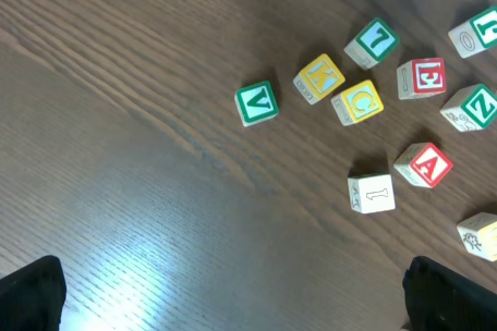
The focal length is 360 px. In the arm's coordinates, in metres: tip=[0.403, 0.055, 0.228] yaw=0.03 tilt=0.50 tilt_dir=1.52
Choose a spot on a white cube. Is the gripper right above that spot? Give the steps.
White cube: pixel (371, 186)
Where the gripper would land: (218, 200)
Gap right in the picture ≈ 0.130 m
Gap up in the picture ≈ 0.015 m
Picture right, in the arm's axes = (cos(yaw), sin(yaw)) = (cos(0.03), sin(0.03)) = (1.000, 0.030)
Picture up, in the arm's axes = (-sin(yaw), cos(yaw)) = (-0.030, 1.000)
Move = gap right × picture right + gap up × picture up = 0.130 × (1.000, 0.030) + 0.015 × (-0.030, 1.000) = (0.130, 0.019) m
Target = tip + move = (0.403, 0.055) + (0.130, 0.019) = (0.533, 0.074) m
Distance to move = √(0.130² + 0.019²) = 0.131 m
Lined up (within 0.02 m)? 0.131 ≥ 0.02, so no
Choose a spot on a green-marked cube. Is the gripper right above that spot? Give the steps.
Green-marked cube: pixel (256, 103)
Where the gripper would land: (218, 200)
Gap right in the picture ≈ 0.031 m
Gap up in the picture ≈ 0.085 m
Picture right, in the arm's axes = (cos(yaw), sin(yaw)) = (cos(0.03), sin(0.03)) = (1.000, 0.030)
Picture up, in the arm's axes = (-sin(yaw), cos(yaw)) = (-0.030, 1.000)
Move = gap right × picture right + gap up × picture up = 0.031 × (1.000, 0.030) + 0.085 × (-0.030, 1.000) = (0.028, 0.086) m
Target = tip + move = (0.403, 0.055) + (0.028, 0.086) = (0.431, 0.141) m
Distance to move = √(0.028² + 0.086²) = 0.090 m
Lined up (within 0.02 m)? 0.090 ≥ 0.02, so no
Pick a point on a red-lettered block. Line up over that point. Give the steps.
Red-lettered block: pixel (423, 164)
Where the gripper would land: (218, 200)
Gap right in the picture ≈ 0.176 m
Gap up in the picture ≈ 0.035 m
Picture right, in the arm's axes = (cos(yaw), sin(yaw)) = (cos(0.03), sin(0.03)) = (1.000, 0.030)
Picture up, in the arm's axes = (-sin(yaw), cos(yaw)) = (-0.030, 1.000)
Move = gap right × picture right + gap up × picture up = 0.176 × (1.000, 0.030) + 0.035 × (-0.030, 1.000) = (0.175, 0.040) m
Target = tip + move = (0.403, 0.055) + (0.175, 0.040) = (0.578, 0.095) m
Distance to move = √(0.175² + 0.040²) = 0.180 m
Lined up before the move (within 0.02 m)? 0.180 ≥ 0.02, so no
